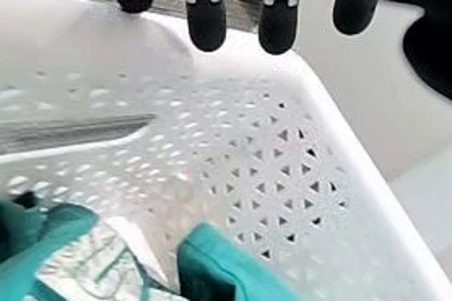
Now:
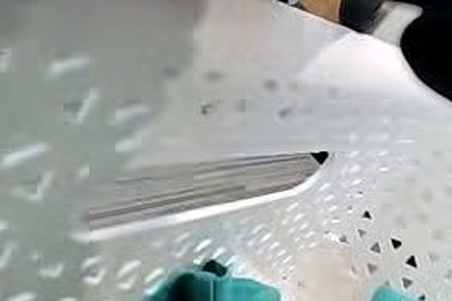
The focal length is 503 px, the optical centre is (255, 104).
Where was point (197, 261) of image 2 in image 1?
[16, 191]
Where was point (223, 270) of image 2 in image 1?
[36, 202]
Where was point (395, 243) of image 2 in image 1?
[231, 187]
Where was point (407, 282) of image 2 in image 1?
[228, 218]
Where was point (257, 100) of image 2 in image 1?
[44, 78]
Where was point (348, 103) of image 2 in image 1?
[160, 77]
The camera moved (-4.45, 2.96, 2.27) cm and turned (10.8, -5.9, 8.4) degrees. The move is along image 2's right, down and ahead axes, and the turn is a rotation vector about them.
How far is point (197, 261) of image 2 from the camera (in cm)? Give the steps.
In image 1: (16, 191)
Lens distortion: small
Corrected for the turn = (16, 191) rotated by (-10.8, 5.9, -8.4) degrees = (87, 319)
Shift in x = 87 - 197 = -110 px
Pixels from centre = 87 - 255 = -168 px
Depth = (focal length * move right - pixels from centre * move ahead) / shift = (503 * (-4.45) - (-168) * 2.27) / (-110) = (-2238.35 - (-381.36)) / (-110) = -1856.99 / (-110) = 16.9 cm
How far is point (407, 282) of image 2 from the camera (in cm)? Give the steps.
In image 1: (228, 218)
Lens distortion: small
Corrected for the turn = (228, 218) rotated by (-10.8, 5.9, -8.4) degrees = (305, 322)
Shift in x = 305 - 407 = -102 px
Pixels from centre = 305 - 255 = 50 px
Depth = (focal length * move right - pixels from centre * move ahead) / shift = (503 * (-4.45) - 50 * 2.27) / (-102) = (-2238.35 - 113.5) / (-102) = -2351.85 / (-102) = 23.1 cm
